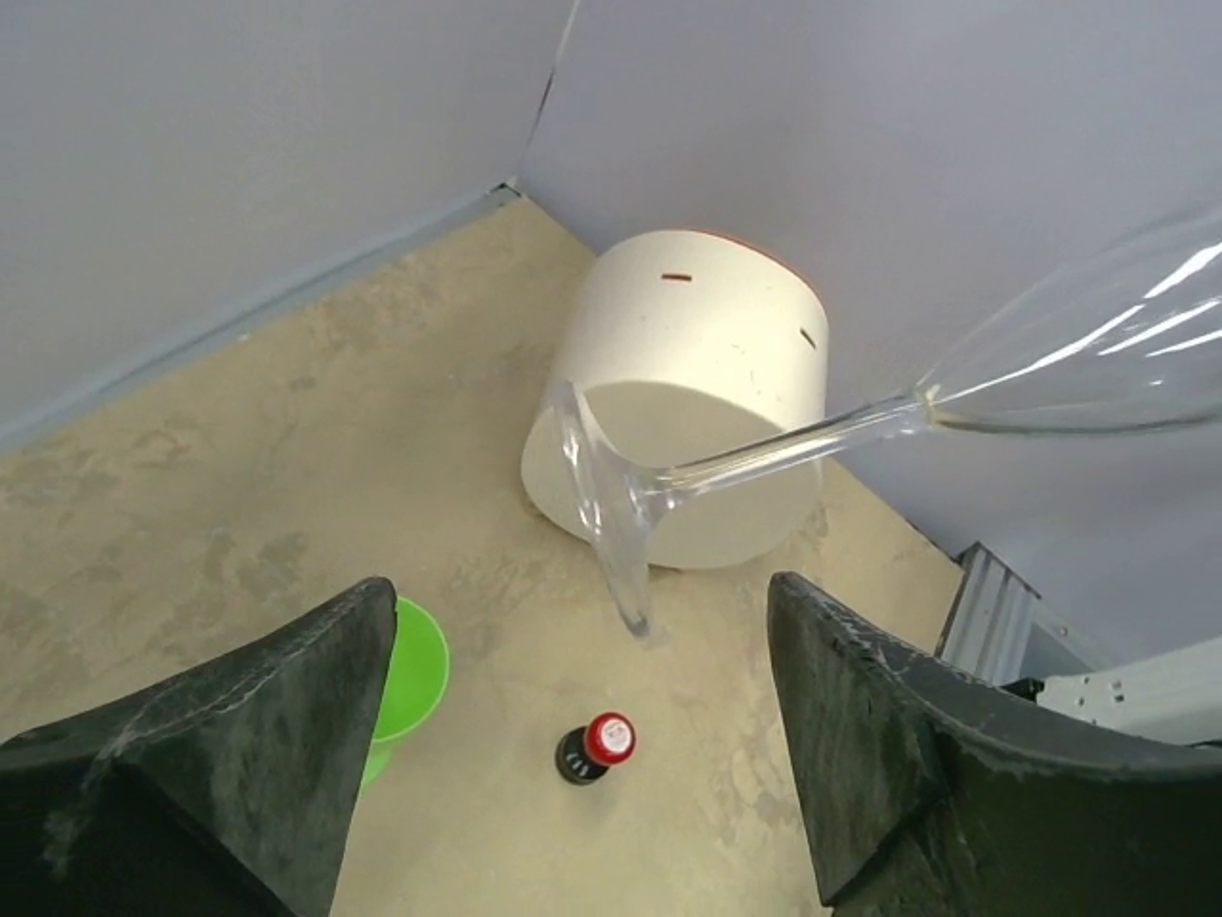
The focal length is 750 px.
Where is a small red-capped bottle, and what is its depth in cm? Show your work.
Pixel: (592, 749)
Edges: (581, 726), (609, 767)
Span in the image = sqrt((609 - 581)^2 + (767 - 726)^2) = 50 px
Real span: about 3.4 cm
Depth = focal length * real span / span in the image = 750 * 3.4 / 50 = 51.0 cm
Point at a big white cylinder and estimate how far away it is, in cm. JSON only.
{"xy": [694, 348], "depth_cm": 51.2}
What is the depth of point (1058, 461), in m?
0.789
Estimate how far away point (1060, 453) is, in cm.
78.3
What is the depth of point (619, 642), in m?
0.648
